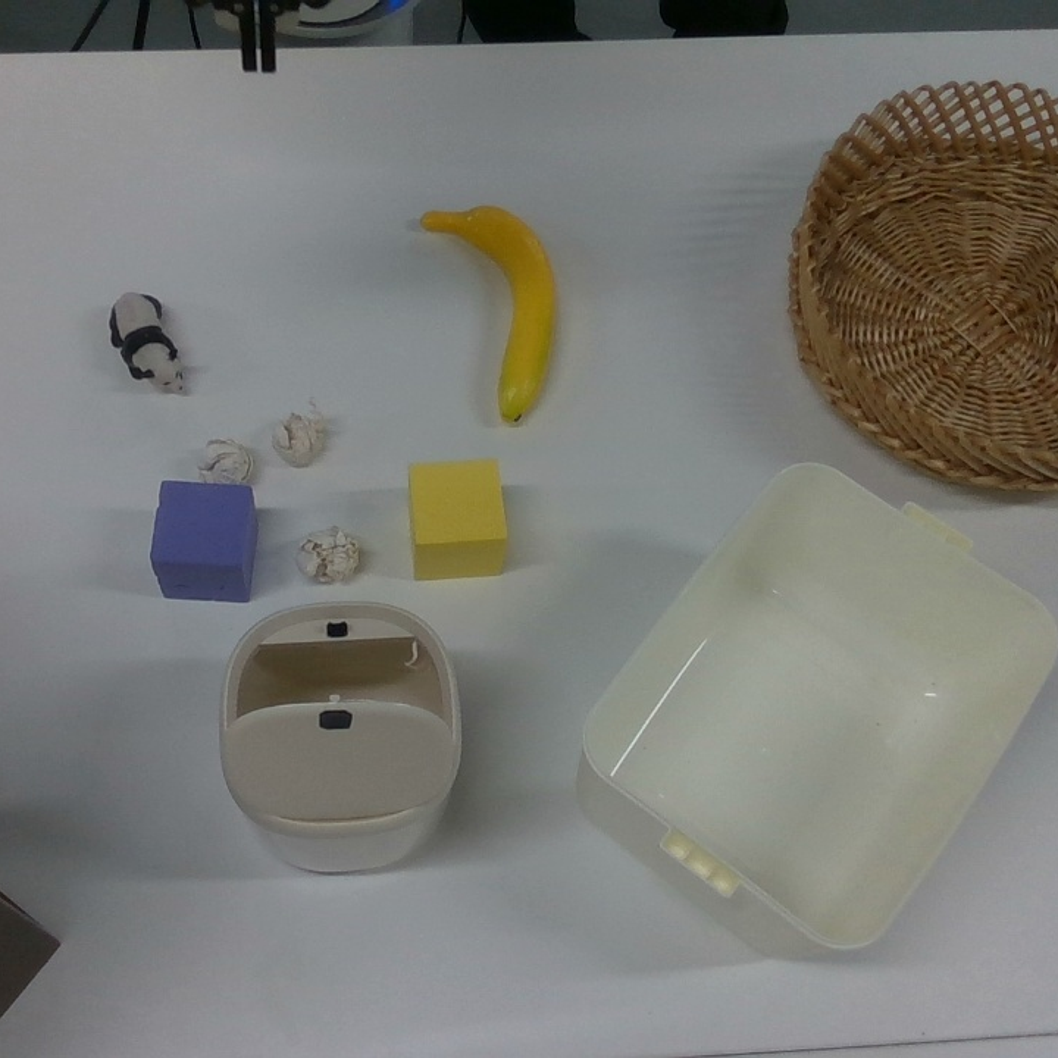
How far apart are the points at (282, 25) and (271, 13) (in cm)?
1.4
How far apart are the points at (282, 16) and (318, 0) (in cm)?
2.3
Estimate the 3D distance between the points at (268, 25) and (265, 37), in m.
0.008
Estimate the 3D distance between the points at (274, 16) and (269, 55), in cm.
2.6
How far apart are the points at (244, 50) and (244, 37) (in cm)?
0.8
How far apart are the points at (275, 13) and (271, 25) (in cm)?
1.3
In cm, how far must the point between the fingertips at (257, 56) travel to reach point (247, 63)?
1.3
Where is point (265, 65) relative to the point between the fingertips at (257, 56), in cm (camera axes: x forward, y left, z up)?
-0.9, -0.5, -0.8
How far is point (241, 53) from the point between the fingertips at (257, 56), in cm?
1.3
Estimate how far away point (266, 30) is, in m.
0.628
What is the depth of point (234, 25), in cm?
62.9
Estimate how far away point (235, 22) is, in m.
0.628
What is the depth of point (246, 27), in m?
0.626
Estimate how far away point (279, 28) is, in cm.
63.4
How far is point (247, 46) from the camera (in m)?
0.637
